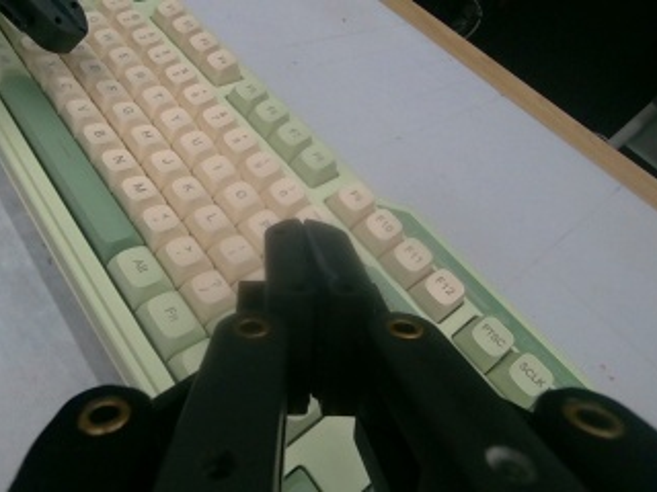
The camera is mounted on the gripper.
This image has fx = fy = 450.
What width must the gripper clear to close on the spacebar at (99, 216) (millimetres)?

About 17 millimetres

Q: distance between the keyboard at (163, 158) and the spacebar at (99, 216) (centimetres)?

About 4.3 centimetres

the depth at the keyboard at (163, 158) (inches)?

About 8.1 inches

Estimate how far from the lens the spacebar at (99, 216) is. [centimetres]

About 18.1 centimetres

